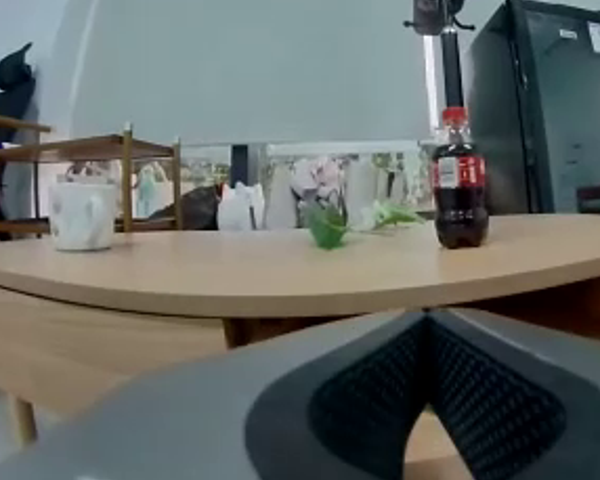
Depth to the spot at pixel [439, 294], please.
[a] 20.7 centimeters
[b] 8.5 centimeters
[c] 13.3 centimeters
a
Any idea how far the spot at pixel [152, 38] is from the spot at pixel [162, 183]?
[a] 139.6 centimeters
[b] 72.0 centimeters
b
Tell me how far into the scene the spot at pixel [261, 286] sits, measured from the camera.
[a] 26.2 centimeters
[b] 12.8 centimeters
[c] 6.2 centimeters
a
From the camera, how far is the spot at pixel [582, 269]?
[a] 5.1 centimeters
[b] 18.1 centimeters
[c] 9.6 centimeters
b
